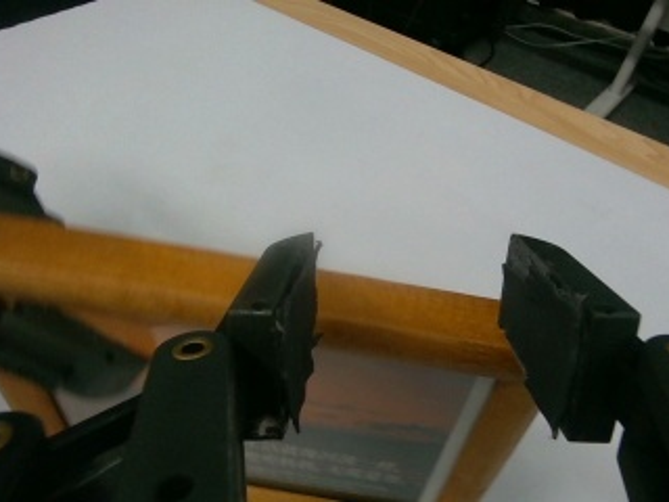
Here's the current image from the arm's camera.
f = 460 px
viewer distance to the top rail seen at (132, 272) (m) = 0.112
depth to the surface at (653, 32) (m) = 1.415
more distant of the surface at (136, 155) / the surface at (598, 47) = surface at (598, 47)
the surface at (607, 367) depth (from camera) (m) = 0.069
